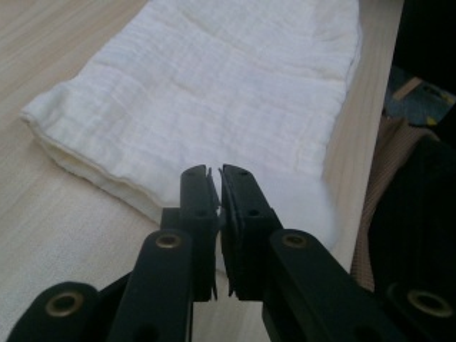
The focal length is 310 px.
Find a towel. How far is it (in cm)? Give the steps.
Position in the image: (212, 88)
Opposite edges: (52, 88), (333, 122)
Span in the image = √((333 - 52)² + (122 - 88)²) = 283 px
Actual span ≈ 16.7 cm
Depth = focal length · actual span / span in the image = 310 · 16.7 / 283 = 18.3 cm
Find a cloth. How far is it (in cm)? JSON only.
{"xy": [398, 139], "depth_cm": 30.2}
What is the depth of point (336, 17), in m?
0.253
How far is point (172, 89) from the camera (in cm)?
18.5
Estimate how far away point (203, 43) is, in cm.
21.4
